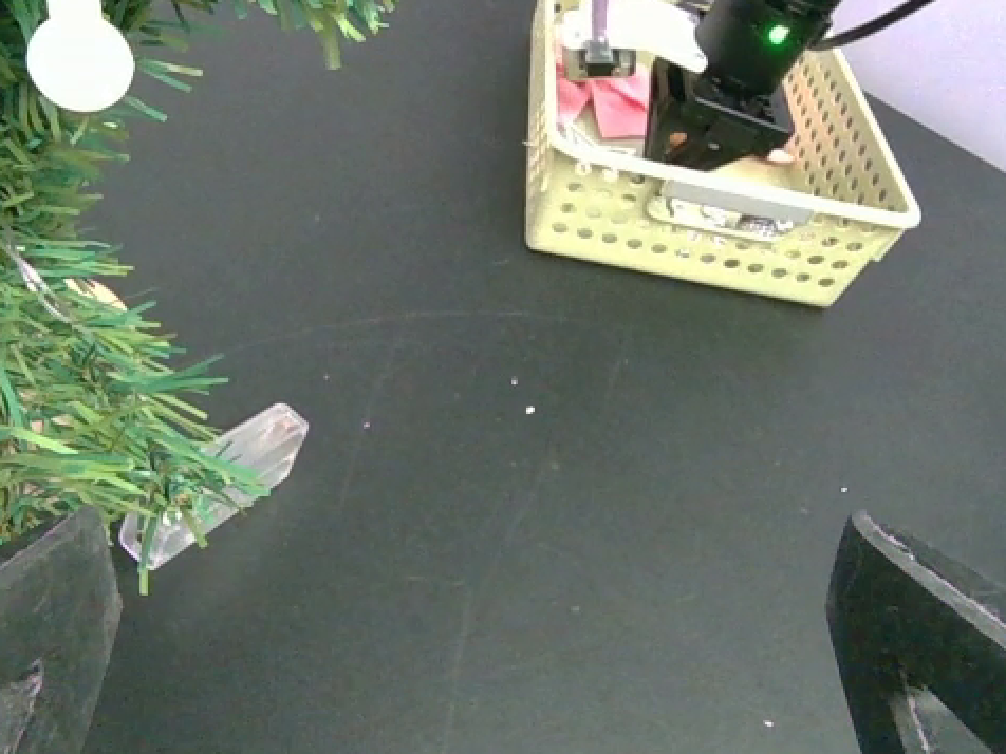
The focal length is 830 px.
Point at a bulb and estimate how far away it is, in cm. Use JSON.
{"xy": [79, 58], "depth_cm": 13.2}
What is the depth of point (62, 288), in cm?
19.3
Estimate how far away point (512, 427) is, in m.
0.391
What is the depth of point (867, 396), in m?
0.454
